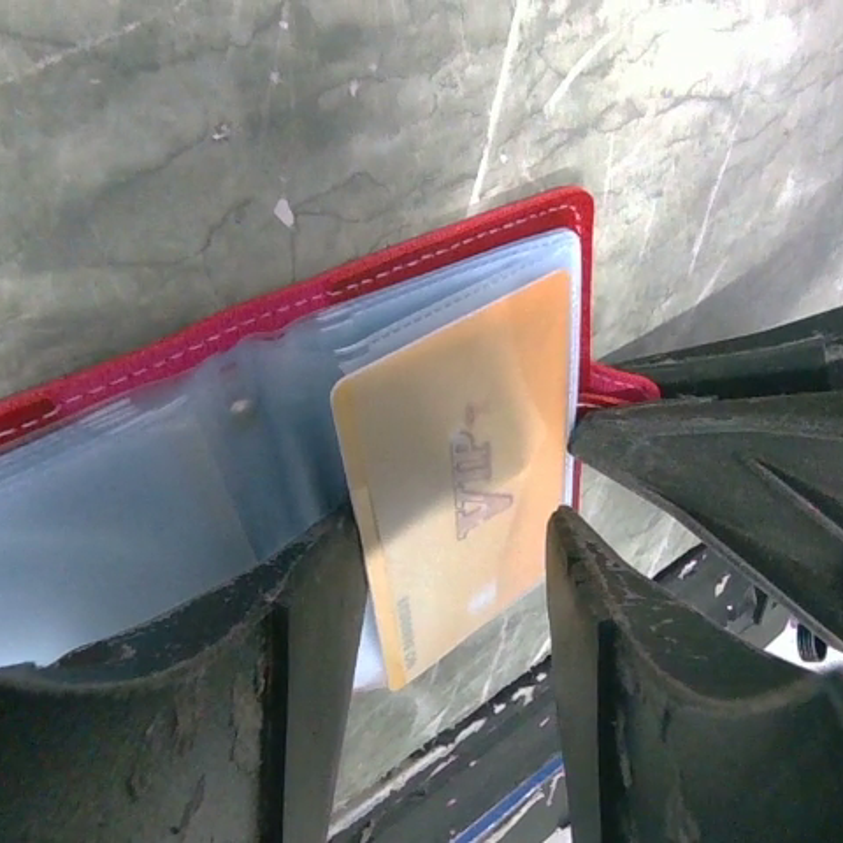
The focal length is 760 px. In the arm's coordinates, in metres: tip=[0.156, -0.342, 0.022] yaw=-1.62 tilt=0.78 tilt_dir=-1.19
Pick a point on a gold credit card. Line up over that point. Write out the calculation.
Gold credit card: pixel (453, 411)
Going straight down, the gripper lands at: (447, 509)
Gap right in the picture ≈ 0.002 m
Gap up in the picture ≈ 0.022 m
Picture right, in the arm's axes = (cos(yaw), sin(yaw)) = (cos(-1.62), sin(-1.62)) = (-0.049, -0.999)
Picture up, in the arm's axes = (-sin(yaw), cos(yaw)) = (0.999, -0.049)
Move = gap right · picture right + gap up · picture up = 0.002 · (-0.049, -0.999) + 0.022 · (0.999, -0.049) = (0.022, -0.003) m
Goal = tip + move = (0.156, -0.342) + (0.022, -0.003) = (0.178, -0.345) m
Length of the move = √(0.022² + (-0.003)²) = 0.022 m
Lined up before the move (within 0.02 m)? 0.022 ≥ 0.02, so no
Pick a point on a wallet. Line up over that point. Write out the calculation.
Wallet: pixel (9, 534)
Going straight down, the gripper lands at: (447, 509)
Gap right in the picture ≈ -0.068 m
Gap up in the picture ≈ 0.027 m (measured in the arm's xy plane; from this camera angle, the point appears below the landing spot)
Picture right, in the arm's axes = (cos(yaw), sin(yaw)) = (cos(-1.62), sin(-1.62)) = (-0.049, -0.999)
Picture up, in the arm's axes = (-sin(yaw), cos(yaw)) = (0.999, -0.049)
Move = gap right · picture right + gap up · picture up = -0.068 · (-0.049, -0.999) + 0.027 · (0.999, -0.049) = (0.030, 0.067) m
Goal = tip + move = (0.156, -0.342) + (0.030, 0.067) = (0.186, -0.275) m
Length of the move = √(0.030² + 0.067²) = 0.073 m
Lined up before the move (within 0.02 m)? 0.073 ≥ 0.02, so no
